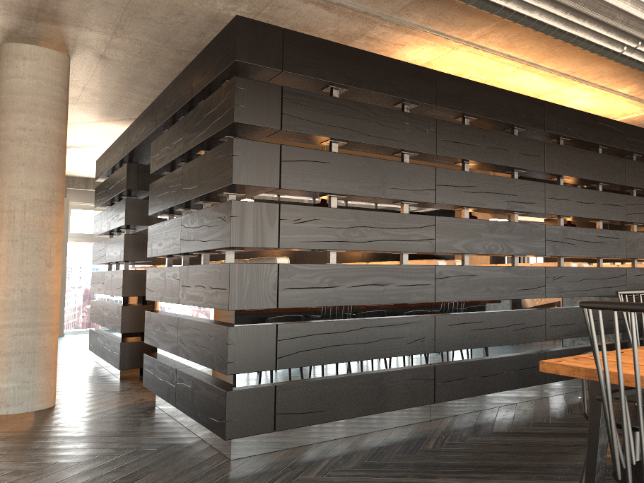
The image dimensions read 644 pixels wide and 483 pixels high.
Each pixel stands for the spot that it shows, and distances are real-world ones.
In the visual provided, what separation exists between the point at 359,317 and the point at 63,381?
4419 mm

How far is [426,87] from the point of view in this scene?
15.0 ft

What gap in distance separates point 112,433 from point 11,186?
7.78 feet

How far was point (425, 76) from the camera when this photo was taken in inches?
180

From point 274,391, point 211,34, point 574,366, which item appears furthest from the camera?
point 211,34

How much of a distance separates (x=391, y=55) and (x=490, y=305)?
2416 mm

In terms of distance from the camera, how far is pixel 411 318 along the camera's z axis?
4422mm

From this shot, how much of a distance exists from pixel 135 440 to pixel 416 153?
280cm

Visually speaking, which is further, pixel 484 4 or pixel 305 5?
pixel 305 5

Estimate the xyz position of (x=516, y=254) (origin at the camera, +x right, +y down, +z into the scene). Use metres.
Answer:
(1.64, 0.12, 4.88)

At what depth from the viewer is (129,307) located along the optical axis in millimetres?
7250

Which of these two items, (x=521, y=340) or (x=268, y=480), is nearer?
(x=268, y=480)

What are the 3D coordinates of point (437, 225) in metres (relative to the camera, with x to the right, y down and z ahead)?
(0.87, -0.12, 4.56)

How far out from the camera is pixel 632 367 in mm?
1825

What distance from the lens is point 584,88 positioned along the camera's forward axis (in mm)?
5714

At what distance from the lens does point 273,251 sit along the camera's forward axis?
1017 cm

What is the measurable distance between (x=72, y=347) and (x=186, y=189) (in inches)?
281

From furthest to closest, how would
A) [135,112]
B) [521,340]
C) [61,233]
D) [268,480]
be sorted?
[135,112] → [61,233] → [521,340] → [268,480]

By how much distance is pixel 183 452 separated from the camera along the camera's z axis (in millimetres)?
4183

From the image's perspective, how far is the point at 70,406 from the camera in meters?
6.02

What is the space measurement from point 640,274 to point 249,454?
13.7 ft

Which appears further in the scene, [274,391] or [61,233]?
[61,233]

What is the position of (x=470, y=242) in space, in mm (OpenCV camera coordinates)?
(1171, 5, 4680)
